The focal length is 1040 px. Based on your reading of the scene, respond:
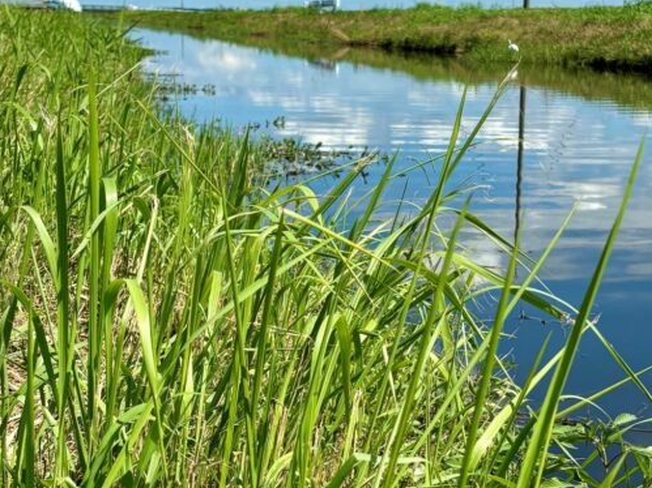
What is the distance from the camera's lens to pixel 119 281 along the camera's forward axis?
5.52ft

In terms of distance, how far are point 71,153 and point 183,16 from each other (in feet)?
234

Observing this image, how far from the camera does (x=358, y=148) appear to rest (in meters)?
11.1

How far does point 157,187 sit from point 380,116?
11576mm

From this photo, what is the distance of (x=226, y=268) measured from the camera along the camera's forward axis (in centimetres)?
249

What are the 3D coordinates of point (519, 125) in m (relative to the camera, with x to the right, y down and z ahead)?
(2.47, -1.51, 13.10)

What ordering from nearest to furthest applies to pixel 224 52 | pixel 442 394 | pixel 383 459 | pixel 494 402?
pixel 383 459, pixel 442 394, pixel 494 402, pixel 224 52

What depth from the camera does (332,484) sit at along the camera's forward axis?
1.62 metres

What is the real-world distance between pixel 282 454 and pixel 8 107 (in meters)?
2.64

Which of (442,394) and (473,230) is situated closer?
(442,394)

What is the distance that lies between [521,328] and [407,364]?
9.04ft

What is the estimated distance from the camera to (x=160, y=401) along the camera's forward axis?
74.1 inches

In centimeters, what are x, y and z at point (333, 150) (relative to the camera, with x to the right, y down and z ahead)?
(9, -99, 1095)

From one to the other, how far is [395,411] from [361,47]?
1454 inches

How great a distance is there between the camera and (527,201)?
819 centimetres

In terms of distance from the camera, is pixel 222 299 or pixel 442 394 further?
pixel 442 394

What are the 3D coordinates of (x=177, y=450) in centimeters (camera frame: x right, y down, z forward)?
(-30, 42, 215)

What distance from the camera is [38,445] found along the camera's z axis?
235cm

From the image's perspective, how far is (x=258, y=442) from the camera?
88.7 inches

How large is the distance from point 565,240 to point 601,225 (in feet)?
2.61

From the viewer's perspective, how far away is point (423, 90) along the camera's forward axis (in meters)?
19.1

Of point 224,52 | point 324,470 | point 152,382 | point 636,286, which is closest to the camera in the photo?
point 152,382

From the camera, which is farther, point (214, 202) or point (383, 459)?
point (214, 202)
